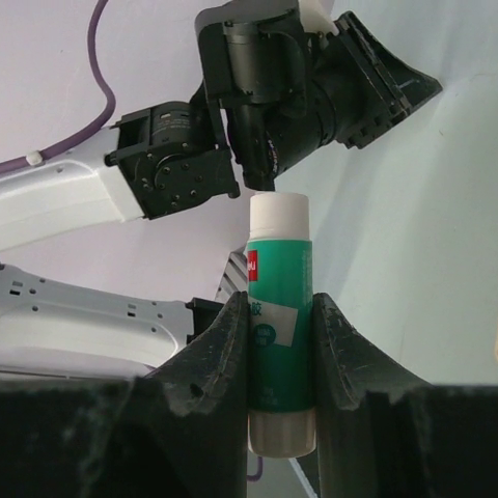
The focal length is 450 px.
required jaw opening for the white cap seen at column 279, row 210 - 1.7 cm.
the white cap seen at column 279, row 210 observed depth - 12.5 cm.
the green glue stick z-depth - 12.3 cm.
